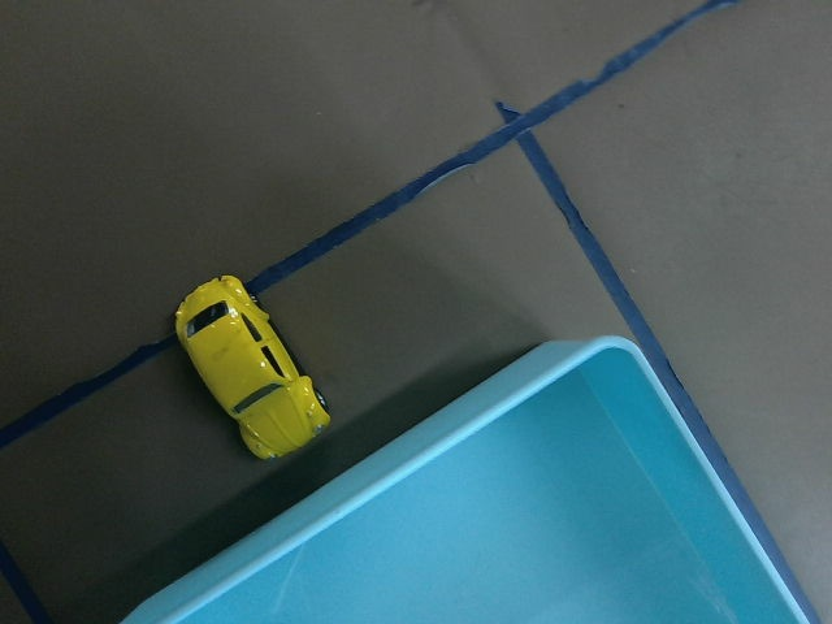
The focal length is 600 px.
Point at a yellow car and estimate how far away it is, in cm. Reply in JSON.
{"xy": [229, 338], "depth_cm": 31.4}
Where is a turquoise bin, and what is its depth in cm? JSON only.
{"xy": [559, 497], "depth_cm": 35.8}
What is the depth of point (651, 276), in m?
0.36
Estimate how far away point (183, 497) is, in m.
0.36
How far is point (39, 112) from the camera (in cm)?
35.4
